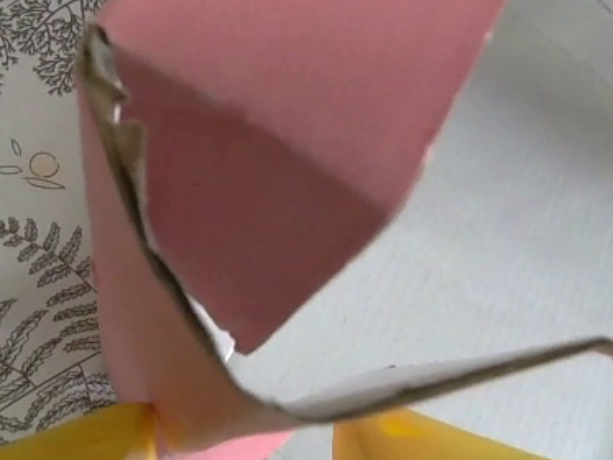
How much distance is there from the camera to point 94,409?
0.155m

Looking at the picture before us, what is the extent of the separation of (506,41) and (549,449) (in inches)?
5.81

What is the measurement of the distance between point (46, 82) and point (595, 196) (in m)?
0.200

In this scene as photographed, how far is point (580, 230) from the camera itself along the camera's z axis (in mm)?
245

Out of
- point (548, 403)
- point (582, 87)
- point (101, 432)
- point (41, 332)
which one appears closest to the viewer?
point (101, 432)

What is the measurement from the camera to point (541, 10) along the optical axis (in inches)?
10.53

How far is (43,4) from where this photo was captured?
0.570 ft

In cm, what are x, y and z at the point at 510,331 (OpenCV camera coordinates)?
(6.5, 3.3, 21.8)

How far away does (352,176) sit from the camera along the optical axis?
0.151 feet

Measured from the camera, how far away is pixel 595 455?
22.1 cm

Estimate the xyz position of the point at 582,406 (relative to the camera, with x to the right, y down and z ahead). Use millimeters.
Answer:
(90, 58, 224)

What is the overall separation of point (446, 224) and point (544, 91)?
0.079 m

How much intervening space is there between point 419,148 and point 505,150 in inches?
7.98

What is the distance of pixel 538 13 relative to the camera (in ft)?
0.873

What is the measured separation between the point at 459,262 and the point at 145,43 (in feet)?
0.600

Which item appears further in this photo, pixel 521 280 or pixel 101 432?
pixel 521 280

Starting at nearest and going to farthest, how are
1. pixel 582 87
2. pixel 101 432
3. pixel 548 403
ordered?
pixel 101 432
pixel 548 403
pixel 582 87

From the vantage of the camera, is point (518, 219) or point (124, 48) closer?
point (124, 48)

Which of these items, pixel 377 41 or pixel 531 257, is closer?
pixel 377 41

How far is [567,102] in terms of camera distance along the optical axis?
26.0 cm

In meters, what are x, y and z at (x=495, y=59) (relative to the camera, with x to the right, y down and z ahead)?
(0.071, -0.065, 0.248)

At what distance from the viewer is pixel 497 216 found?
8.99 inches

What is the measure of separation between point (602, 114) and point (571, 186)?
41 mm
